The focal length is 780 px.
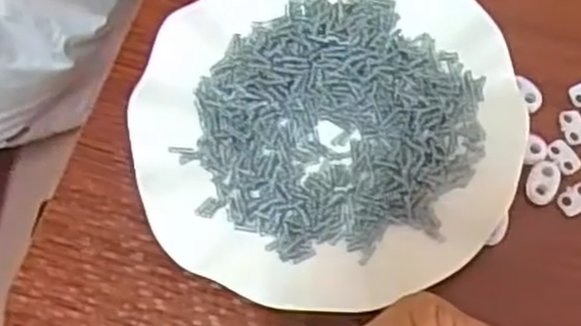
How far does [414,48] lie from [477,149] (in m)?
0.06

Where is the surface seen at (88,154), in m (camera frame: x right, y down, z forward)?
(-0.102, -0.004, 0.409)

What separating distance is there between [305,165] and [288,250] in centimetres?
4.7

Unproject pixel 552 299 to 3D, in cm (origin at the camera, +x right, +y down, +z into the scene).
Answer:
(12.6, 6.6, 36.4)

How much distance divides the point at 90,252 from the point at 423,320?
0.19 metres

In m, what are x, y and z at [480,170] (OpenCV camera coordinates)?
(0.092, 0.003, 0.371)

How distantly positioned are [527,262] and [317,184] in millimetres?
110

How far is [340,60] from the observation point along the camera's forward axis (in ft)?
1.31

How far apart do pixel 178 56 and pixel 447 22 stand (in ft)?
0.45

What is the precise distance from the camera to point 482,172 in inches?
14.61

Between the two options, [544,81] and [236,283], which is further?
[544,81]

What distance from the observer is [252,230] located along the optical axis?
0.37m

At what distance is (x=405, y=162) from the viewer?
379mm

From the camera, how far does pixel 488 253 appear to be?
371 millimetres

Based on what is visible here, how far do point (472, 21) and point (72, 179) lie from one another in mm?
217

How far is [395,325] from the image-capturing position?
258 millimetres

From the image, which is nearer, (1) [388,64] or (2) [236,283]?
(2) [236,283]

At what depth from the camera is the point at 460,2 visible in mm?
403

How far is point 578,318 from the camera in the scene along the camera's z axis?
36.0 cm

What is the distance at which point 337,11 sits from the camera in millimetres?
404
